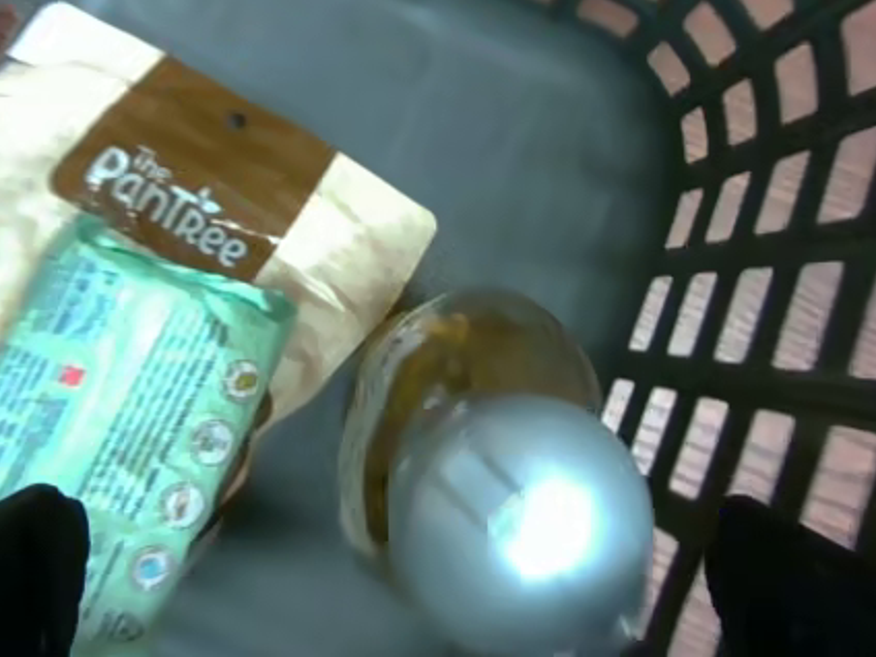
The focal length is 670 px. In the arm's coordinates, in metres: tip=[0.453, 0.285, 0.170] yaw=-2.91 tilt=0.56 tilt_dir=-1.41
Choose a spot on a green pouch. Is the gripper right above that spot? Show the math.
Green pouch: at (110, 412)
Going straight down, the gripper lands at: (383, 524)
Gap right in the image: about -0.072 m
Gap up in the image: about 0.008 m
Image right, in the arm's axes = (cos(yaw), sin(yaw)) = (cos(-2.91), sin(-2.91)) = (-0.973, -0.230)
Image up, in the arm's axes = (-sin(yaw), cos(yaw)) = (0.230, -0.973)
Move = gap right * image right + gap up * image up = -0.072 * (-0.973, -0.230) + 0.008 * (0.230, -0.973) = (0.072, 0.009) m
New position = tip + move = (0.453, 0.285) + (0.072, 0.009) = (0.525, 0.294) m
Distance to move = sqrt(0.072^2 + 0.009^2) = 0.073 m
Lined up (within 0.02 m)? 0.073 >= 0.02, so no
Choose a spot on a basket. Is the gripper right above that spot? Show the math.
Basket: at (703, 108)
Going straight down, the gripper lands at: (383, 524)
Gap right in the image: about 0.106 m
Gap up in the image: about 0.105 m
Image right, in the arm's axes = (cos(yaw), sin(yaw)) = (cos(-2.91), sin(-2.91)) = (-0.973, -0.230)
Image up, in the arm's axes = (-sin(yaw), cos(yaw)) = (0.230, -0.973)
Move = gap right * image right + gap up * image up = 0.106 * (-0.973, -0.230) + 0.105 * (0.230, -0.973) = (-0.079, -0.127) m
New position = tip + move = (0.453, 0.285) + (-0.079, -0.127) = (0.374, 0.158) m
Distance to move = sqrt((-0.079)^2 + (-0.127)^2) = 0.150 m
Lined up (within 0.02 m)? 0.150 >= 0.02, so no
